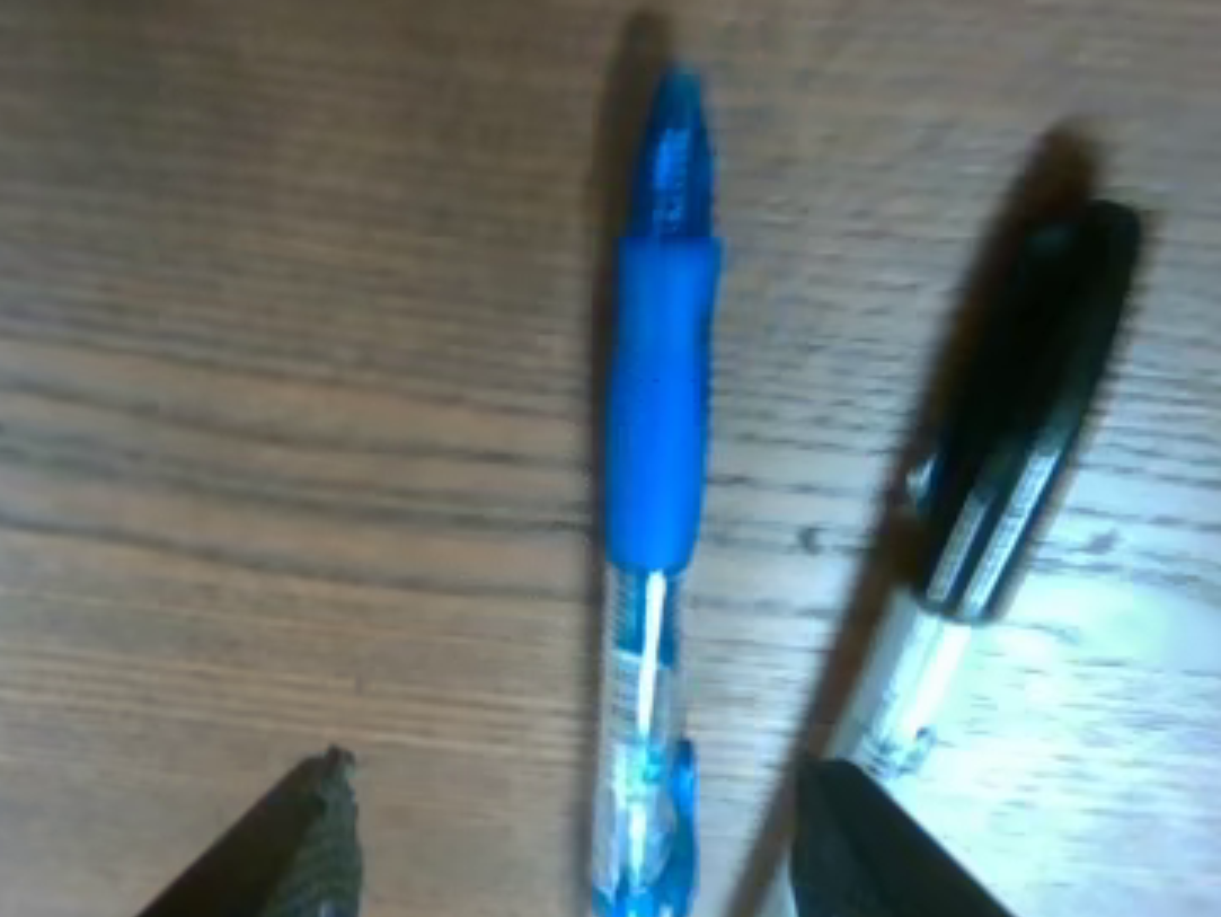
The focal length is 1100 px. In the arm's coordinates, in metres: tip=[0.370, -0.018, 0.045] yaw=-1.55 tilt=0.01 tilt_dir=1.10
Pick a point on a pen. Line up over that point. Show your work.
Pen: at (671, 248)
Going straight down, the gripper lands at: (588, 514)
Offset right in the image ≈ 0.009 m
Offset up in the image ≈ 0.038 m
Image right, in the arm's axes = (cos(yaw), sin(yaw)) = (cos(-1.55), sin(-1.55)) = (0.021, -1.000)
Image up, in the arm's axes = (-sin(yaw), cos(yaw)) = (1.000, 0.021)
Move = offset right × image right + offset up × image up = 0.009 × (0.021, -1.000) + 0.038 × (1.000, 0.021) = (0.038, -0.008) m
Goal = tip + move = (0.370, -0.018) + (0.038, -0.008) = (0.408, -0.026) m
Length of the move = √(0.038² + (-0.008)²) = 0.039 m
Lined up before moving (within 0.02 m)? 0.039 ≥ 0.02, so no
